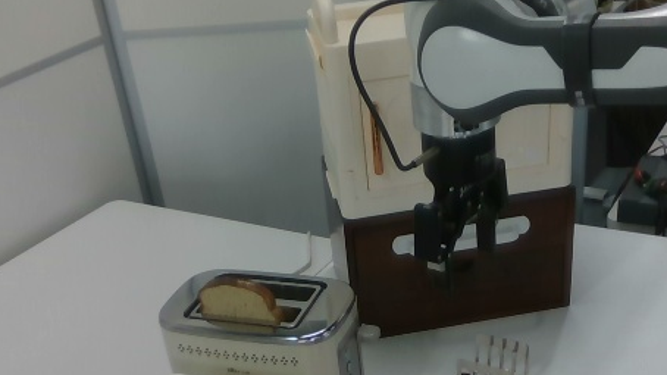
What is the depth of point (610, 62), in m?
0.650
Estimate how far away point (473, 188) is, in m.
0.937
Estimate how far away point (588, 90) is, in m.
0.670
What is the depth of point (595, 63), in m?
0.656
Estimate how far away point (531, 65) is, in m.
0.682
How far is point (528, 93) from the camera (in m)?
0.698
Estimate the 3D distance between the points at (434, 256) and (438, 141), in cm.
11.4
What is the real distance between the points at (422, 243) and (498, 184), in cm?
12.8
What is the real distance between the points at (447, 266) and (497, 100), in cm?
25.6
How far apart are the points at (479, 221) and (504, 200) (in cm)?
3.6
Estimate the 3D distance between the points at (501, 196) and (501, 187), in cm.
1.1
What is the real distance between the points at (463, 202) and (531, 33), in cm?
26.8
